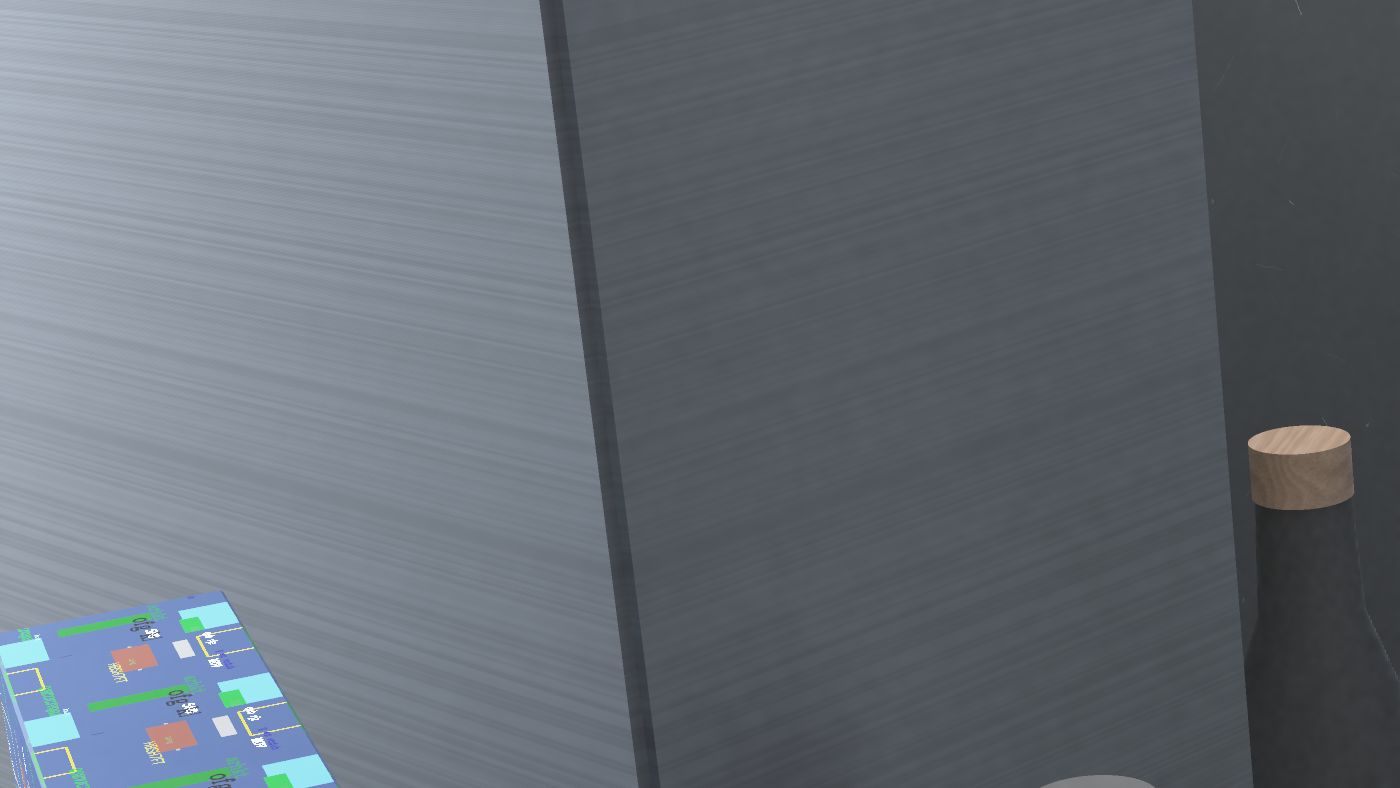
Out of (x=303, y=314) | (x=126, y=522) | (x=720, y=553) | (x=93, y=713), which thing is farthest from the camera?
(x=126, y=522)

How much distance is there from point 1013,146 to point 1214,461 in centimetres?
10.9

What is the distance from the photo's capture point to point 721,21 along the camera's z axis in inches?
29.38

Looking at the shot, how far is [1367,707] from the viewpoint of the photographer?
102.3 cm

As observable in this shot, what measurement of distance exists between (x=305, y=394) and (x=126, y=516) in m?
0.11

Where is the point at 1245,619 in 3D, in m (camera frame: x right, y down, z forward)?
(0.236, 0.098, 1.501)

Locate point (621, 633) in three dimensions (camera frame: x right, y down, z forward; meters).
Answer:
(-0.017, 0.052, 0.754)

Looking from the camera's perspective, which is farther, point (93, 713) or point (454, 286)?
point (454, 286)

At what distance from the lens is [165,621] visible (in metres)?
0.76

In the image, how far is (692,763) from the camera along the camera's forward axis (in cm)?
76.8

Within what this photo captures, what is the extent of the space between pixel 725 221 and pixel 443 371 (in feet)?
0.25

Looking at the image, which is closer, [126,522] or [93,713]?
[93,713]

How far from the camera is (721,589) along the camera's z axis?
76.7cm

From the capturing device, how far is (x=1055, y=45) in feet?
2.66

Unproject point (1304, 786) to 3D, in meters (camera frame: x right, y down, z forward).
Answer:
(0.178, 0.116, 1.022)

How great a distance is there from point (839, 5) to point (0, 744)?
391 mm

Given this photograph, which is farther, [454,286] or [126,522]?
[126,522]

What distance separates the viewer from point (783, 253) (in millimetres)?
766

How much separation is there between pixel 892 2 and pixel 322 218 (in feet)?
0.47

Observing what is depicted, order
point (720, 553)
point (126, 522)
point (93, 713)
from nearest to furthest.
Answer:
point (93, 713), point (720, 553), point (126, 522)

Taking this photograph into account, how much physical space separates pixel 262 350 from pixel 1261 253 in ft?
2.27

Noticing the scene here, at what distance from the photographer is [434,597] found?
80.9 cm

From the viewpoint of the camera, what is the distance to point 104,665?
0.73m
